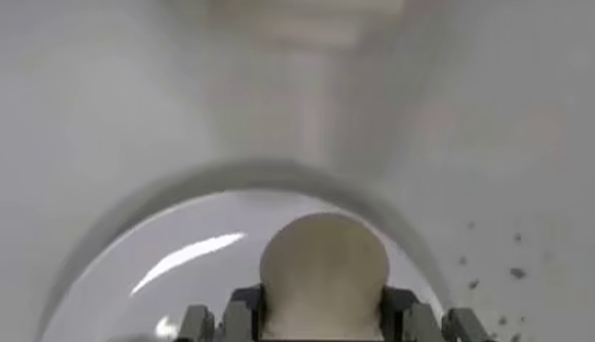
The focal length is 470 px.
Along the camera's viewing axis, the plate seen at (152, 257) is 0.339 m out.
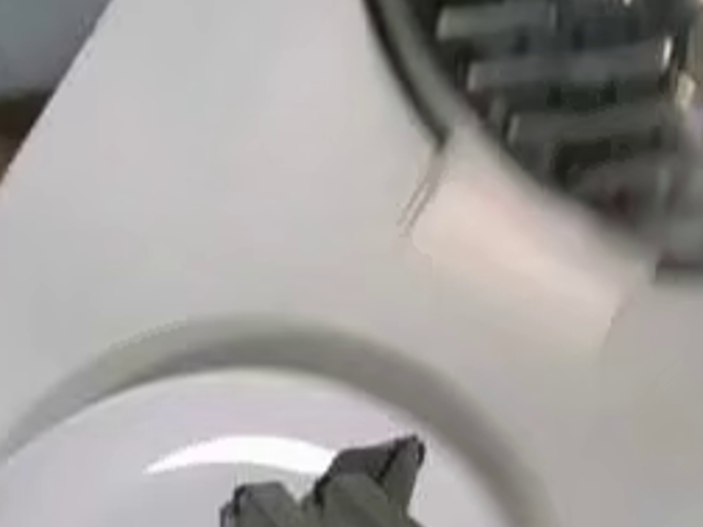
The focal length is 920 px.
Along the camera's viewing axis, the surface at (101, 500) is 0.504 m out.
